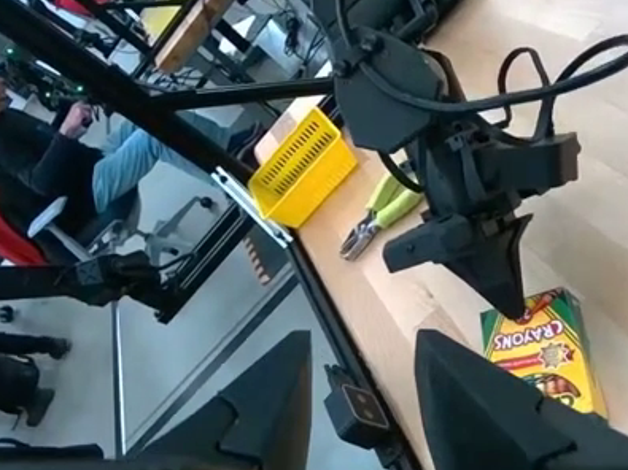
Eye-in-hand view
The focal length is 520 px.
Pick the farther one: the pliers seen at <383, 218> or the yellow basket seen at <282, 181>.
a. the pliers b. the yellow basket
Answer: b.
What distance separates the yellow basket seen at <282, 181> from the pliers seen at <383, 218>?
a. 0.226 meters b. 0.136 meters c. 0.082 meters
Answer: a.
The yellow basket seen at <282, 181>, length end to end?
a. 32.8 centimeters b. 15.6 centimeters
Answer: b.
